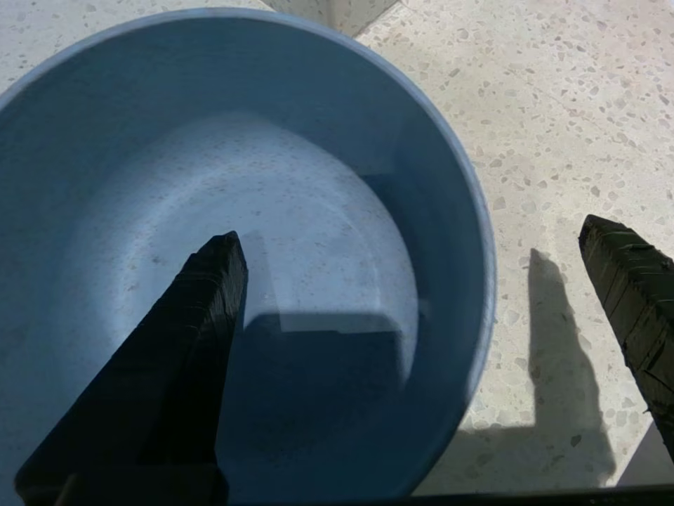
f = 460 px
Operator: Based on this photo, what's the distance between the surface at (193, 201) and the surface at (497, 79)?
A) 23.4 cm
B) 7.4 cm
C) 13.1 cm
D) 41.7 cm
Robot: C)
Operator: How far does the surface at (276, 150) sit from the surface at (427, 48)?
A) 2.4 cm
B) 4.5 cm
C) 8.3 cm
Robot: C)
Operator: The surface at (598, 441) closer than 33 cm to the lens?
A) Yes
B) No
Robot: A)
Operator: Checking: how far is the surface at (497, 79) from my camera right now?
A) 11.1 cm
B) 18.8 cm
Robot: B)
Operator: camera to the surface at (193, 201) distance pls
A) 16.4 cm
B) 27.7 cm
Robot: A)
